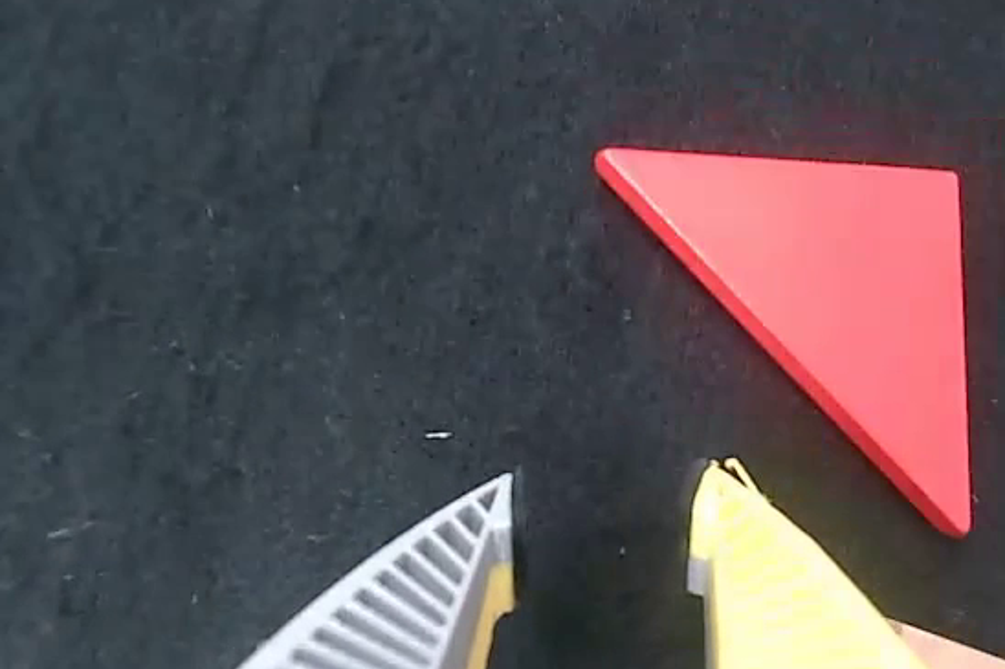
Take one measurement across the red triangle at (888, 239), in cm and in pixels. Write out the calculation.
Real size ≈ 5.1 cm
Edge pixels: (769, 354), (957, 174)
Size in pixels = sqrt((957 - 769)^2 + (354 - 174)^2) = 260 px
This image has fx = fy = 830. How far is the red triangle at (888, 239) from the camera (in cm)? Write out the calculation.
Depth = focal length * real size / size in pixels = 830 * 5.1 / 260 = 16.3 cm
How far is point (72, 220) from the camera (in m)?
0.145
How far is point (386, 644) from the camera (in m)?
0.093
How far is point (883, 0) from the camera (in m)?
0.168
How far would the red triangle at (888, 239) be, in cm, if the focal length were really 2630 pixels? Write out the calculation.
Depth = focal length * real size / size in pixels = 2630 * 5.1 / 260 = 51.6 cm
